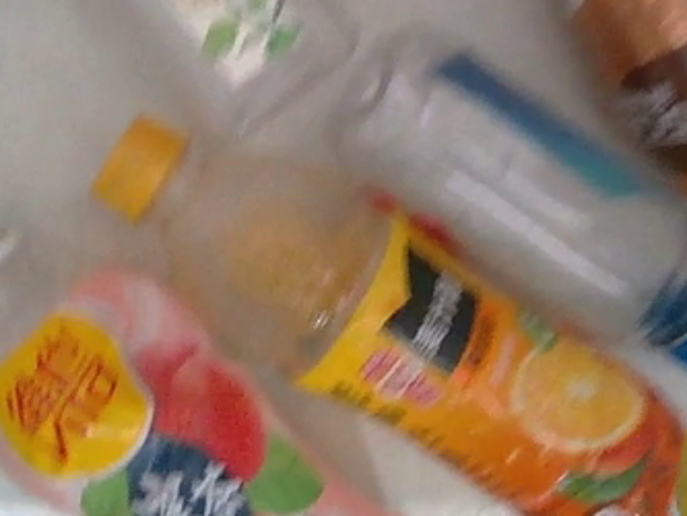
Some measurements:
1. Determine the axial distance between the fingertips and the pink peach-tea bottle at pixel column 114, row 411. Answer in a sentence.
Along where the gripper points, the separation between its tips and the pink peach-tea bottle at pixel column 114, row 411 is 87 millimetres.
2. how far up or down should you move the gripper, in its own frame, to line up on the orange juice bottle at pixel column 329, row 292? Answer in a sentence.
The up/down offset of the orange juice bottle at pixel column 329, row 292 from the tool axis, in the gripper frame, is 65 millimetres down.
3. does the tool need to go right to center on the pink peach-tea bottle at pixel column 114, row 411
No.
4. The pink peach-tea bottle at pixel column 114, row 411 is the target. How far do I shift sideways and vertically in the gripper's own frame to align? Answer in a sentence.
The in-plane displacement from the gripper axis to the pink peach-tea bottle at pixel column 114, row 411 amounts to 49 millimetres to the left and 77 millimetres down.
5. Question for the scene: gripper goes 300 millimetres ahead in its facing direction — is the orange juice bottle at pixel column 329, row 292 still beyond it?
No.
